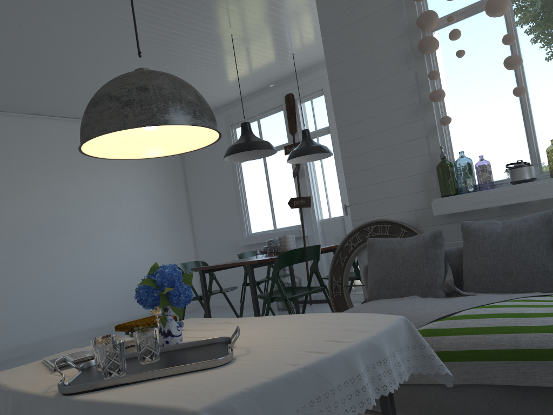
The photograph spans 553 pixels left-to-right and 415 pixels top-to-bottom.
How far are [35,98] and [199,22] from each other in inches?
122

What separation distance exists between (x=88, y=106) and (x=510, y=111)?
10.0 feet

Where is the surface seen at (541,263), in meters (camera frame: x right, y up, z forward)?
(1.63, -0.29, 2.95)

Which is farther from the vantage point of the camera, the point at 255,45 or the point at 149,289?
the point at 255,45

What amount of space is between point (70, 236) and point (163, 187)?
2.12 m

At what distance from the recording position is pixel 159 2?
16.0 ft

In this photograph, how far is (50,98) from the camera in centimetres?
708

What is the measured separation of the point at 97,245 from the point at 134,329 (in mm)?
6074

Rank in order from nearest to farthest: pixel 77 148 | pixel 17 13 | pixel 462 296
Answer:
1. pixel 462 296
2. pixel 17 13
3. pixel 77 148

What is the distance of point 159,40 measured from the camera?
5.75m

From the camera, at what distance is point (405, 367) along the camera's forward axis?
75.7 inches

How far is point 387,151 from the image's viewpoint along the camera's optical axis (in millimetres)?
4222

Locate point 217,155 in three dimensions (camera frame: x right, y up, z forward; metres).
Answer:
(-1.12, 1.15, 9.11)

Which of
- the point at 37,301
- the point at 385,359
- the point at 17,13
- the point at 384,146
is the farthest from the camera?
the point at 37,301

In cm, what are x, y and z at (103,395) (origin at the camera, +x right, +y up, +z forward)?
(-53, -54, 145)

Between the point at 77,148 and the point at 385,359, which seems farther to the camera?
the point at 77,148

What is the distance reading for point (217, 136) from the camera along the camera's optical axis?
2157 millimetres

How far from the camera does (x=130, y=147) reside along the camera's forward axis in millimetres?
2314

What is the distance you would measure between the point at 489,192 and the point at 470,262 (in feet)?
2.00

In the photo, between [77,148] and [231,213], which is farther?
[231,213]

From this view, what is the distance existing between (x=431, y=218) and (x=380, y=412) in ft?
5.90

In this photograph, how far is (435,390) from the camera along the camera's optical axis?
8.30ft

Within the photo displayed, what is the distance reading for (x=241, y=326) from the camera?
232 centimetres
